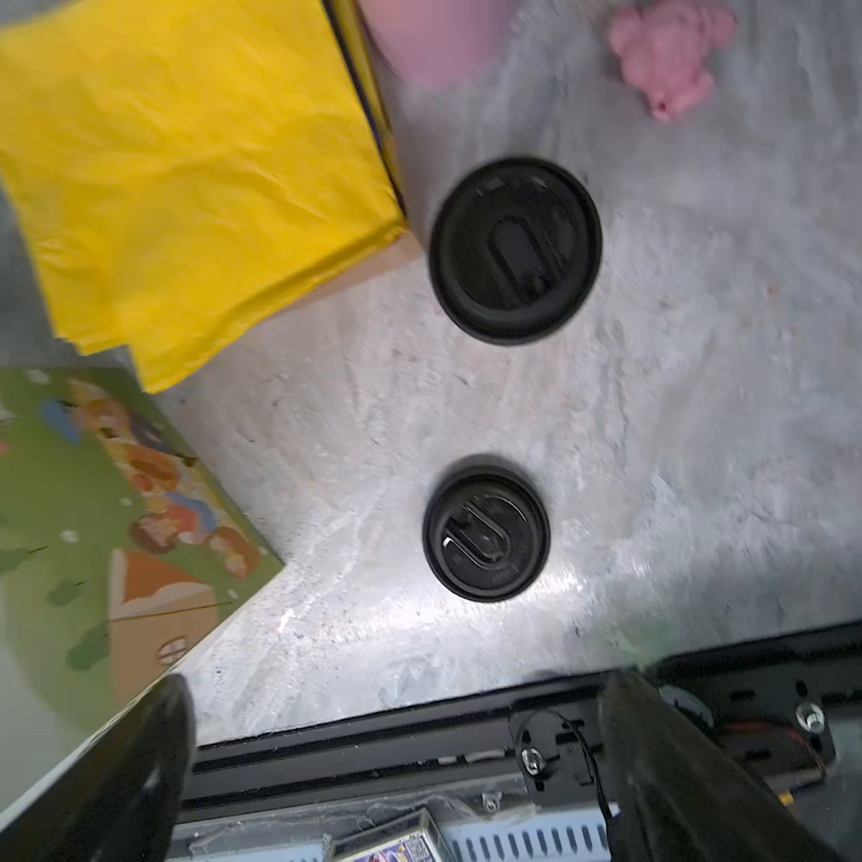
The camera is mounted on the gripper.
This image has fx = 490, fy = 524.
Which edge should a side-to-side scan start from, left or right, if the pink toy seen at (x=661, y=37) is meant to come ahead of the black lid seen at (x=517, y=228)? right
If y grows downward from the top of the photo, does the black lid seen at (x=517, y=228) have a smaller y than the pink toy seen at (x=661, y=37)? no
If my eyes are on the pink toy seen at (x=661, y=37) and I'm where the camera is, should I glance left or right to spot the black lid seen at (x=517, y=228)? left
